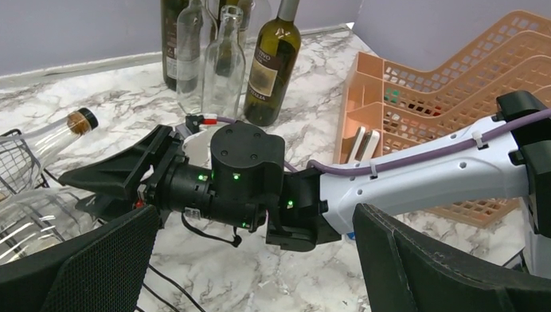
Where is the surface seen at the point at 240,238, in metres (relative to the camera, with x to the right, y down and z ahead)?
(-0.054, 0.125, 0.522)

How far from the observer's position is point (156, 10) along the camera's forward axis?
2.363 ft

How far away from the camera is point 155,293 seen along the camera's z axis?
1.527 ft

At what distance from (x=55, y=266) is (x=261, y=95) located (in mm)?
581

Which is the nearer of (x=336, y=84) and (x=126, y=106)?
(x=126, y=106)

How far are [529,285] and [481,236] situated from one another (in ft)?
2.318

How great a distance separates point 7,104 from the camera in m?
0.603

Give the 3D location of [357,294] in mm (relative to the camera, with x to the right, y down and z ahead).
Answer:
(128, 216, 532)

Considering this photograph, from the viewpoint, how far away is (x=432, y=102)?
2.528 ft

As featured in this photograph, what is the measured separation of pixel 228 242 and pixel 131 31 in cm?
49.4

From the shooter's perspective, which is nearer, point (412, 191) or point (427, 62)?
point (412, 191)

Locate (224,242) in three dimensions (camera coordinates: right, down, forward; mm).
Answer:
(-80, 136, 534)

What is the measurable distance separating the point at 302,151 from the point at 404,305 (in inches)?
23.56

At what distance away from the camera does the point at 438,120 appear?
2.319 ft

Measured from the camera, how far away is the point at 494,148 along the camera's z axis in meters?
0.289

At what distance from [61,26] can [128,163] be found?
0.437 meters

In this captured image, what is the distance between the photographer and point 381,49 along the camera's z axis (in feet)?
3.367

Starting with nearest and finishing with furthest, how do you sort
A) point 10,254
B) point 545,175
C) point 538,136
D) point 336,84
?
point 545,175, point 538,136, point 10,254, point 336,84

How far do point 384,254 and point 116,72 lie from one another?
731 millimetres

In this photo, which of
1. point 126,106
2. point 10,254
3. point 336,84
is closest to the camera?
point 10,254

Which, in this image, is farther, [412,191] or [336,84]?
[336,84]

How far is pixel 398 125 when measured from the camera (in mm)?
738

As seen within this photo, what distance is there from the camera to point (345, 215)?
0.349 m
